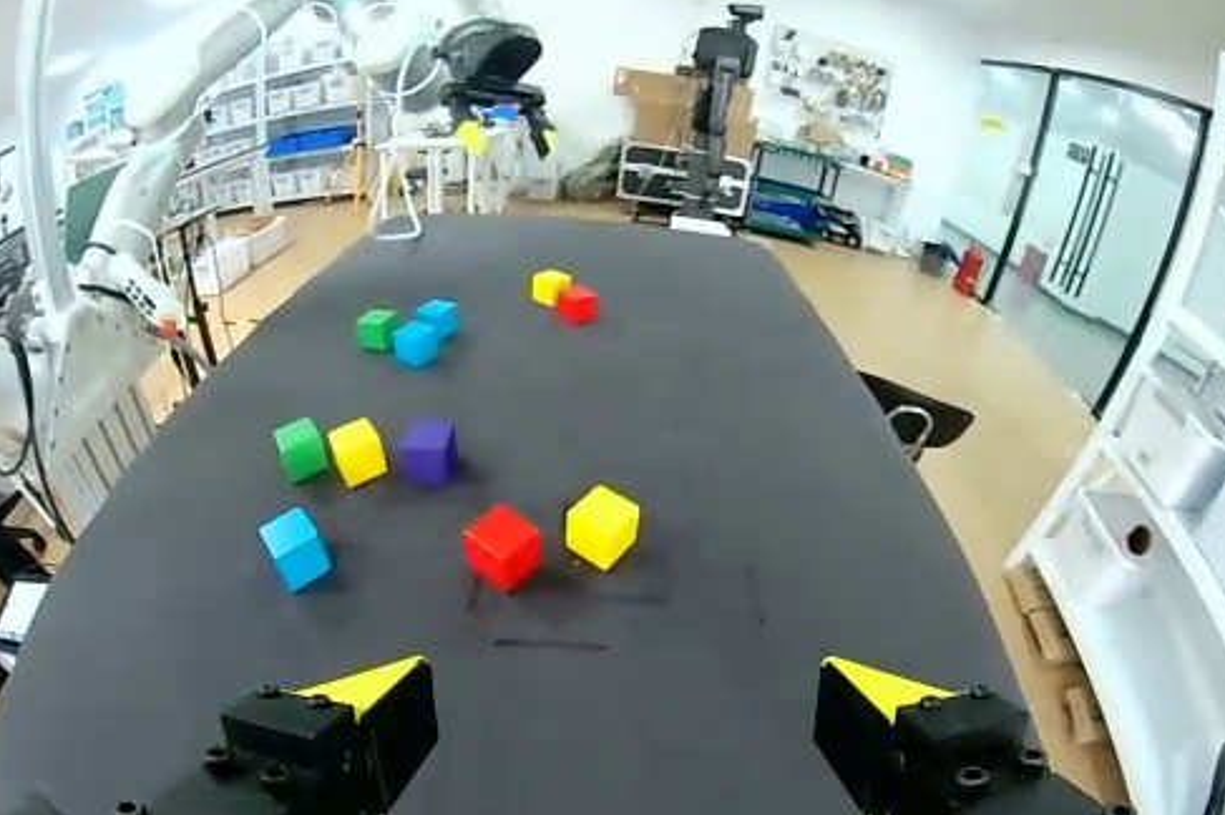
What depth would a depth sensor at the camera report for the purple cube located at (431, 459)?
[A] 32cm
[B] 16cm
A
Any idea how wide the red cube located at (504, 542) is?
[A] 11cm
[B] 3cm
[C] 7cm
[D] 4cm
D
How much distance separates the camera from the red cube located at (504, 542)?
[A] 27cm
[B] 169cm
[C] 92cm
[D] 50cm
A
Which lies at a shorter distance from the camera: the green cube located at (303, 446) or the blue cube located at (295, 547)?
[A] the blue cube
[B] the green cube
A
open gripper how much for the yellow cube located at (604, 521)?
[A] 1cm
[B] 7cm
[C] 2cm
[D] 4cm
D
